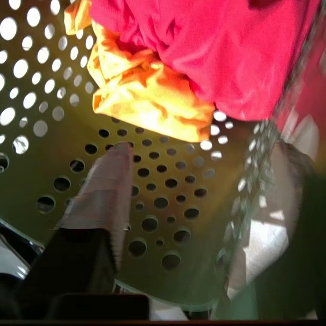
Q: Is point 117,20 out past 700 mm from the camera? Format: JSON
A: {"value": false}
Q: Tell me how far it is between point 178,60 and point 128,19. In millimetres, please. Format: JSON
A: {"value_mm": 63}
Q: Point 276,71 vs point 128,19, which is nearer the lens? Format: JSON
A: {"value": "point 276,71"}
